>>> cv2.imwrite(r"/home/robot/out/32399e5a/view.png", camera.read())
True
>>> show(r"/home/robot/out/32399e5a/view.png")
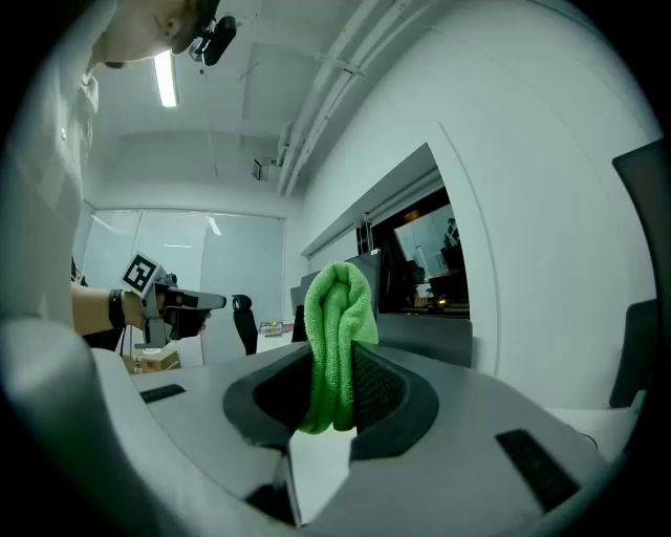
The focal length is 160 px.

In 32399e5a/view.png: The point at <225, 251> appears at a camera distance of 6.4 feet.
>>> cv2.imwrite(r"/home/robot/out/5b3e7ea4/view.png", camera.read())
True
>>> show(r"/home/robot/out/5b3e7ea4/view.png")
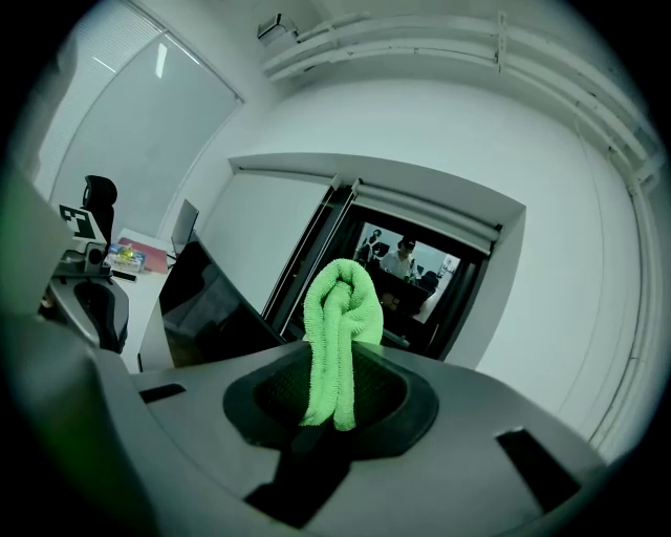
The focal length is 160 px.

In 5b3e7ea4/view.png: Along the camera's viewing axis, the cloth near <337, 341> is 0.3 feet out.
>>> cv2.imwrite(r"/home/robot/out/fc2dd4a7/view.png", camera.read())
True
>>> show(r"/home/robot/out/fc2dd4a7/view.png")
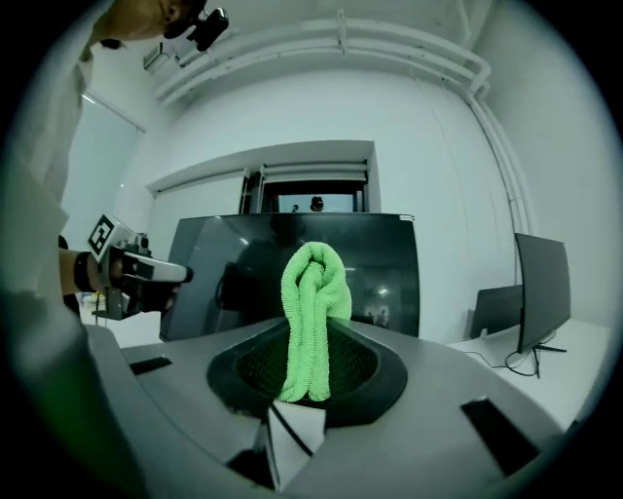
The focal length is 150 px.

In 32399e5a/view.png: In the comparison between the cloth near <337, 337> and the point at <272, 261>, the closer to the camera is the cloth near <337, 337>.
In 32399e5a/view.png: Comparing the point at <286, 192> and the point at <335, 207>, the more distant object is the point at <286, 192>.
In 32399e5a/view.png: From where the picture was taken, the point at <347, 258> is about 4.9 feet away.
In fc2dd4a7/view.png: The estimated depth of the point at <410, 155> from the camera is 2.1 feet.
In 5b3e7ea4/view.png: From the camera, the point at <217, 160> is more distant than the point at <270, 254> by 1.0 feet.
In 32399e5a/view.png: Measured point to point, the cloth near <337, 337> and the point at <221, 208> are 8.8 feet apart.
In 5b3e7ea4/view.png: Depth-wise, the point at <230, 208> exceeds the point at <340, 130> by 1.6 feet.
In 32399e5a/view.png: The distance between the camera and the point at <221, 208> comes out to 6.5 feet.
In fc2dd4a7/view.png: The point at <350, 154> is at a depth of 2.7 feet.
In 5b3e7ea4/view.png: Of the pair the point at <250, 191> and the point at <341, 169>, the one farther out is the point at <250, 191>.
